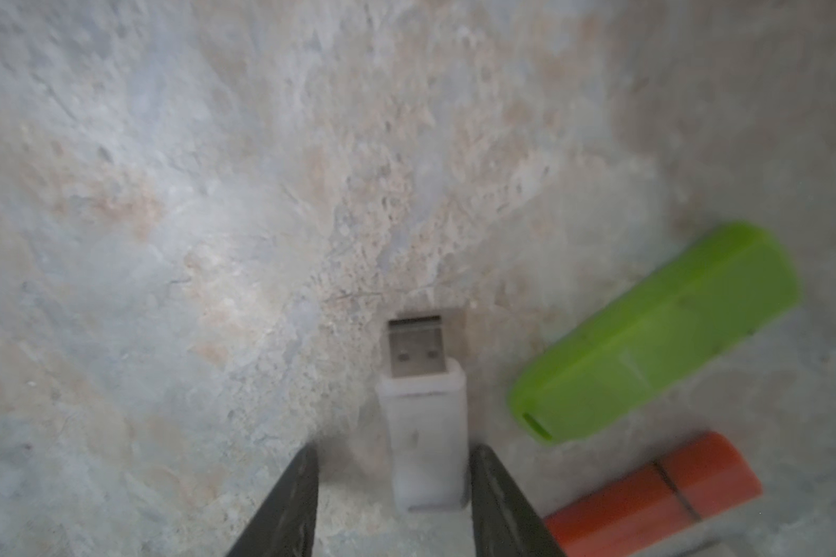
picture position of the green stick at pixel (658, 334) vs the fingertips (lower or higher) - higher
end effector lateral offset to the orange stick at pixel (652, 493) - 0.065 m right
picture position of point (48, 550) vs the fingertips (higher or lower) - lower
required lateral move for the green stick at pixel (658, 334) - right
